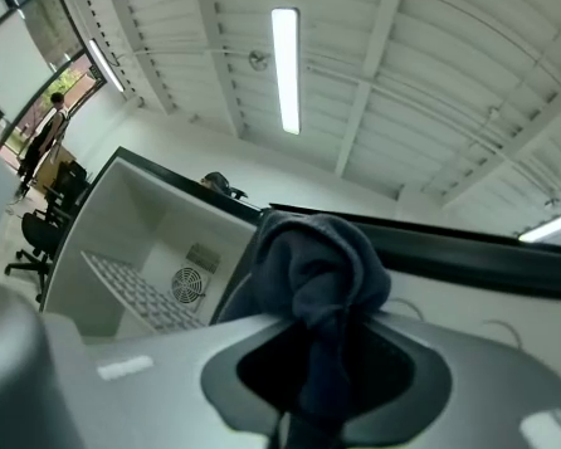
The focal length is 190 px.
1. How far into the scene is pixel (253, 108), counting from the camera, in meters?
Close to 2.488 meters.
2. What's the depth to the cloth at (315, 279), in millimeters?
About 95 millimeters.
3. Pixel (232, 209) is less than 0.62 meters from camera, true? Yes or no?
Yes.
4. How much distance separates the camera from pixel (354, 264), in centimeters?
Around 9.3 centimeters.
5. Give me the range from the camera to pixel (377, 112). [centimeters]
Its depth is about 152.0 centimeters.
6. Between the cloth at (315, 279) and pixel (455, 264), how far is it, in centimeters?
Roughly 8.0 centimeters in a straight line.
